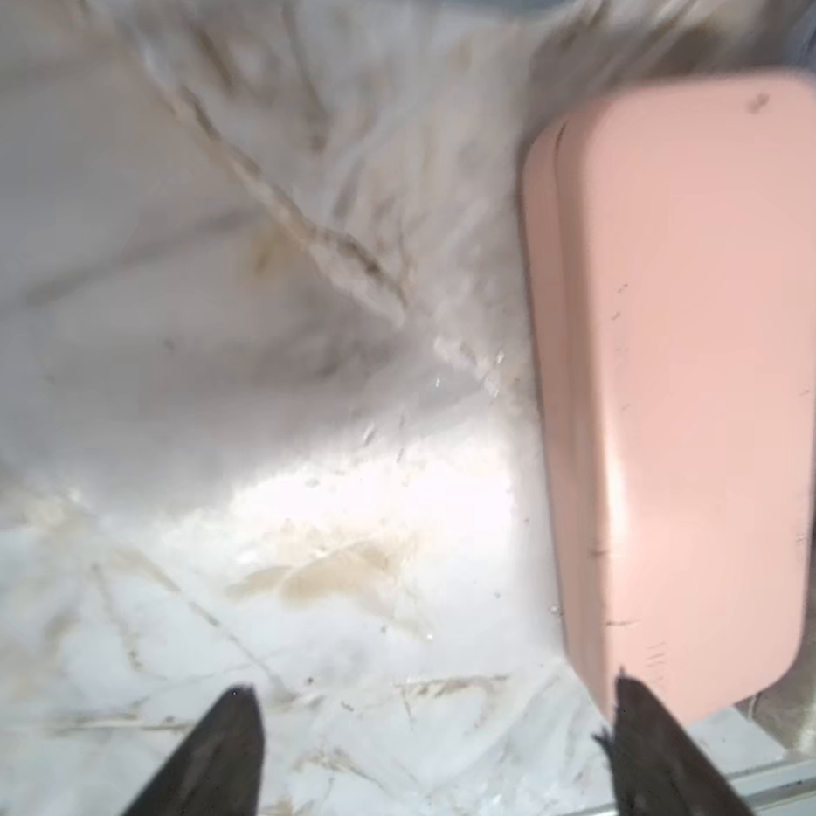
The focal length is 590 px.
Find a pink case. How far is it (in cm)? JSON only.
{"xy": [676, 184], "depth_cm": 12.0}
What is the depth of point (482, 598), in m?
0.168
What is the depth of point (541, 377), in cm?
15.6
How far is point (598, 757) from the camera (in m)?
0.199
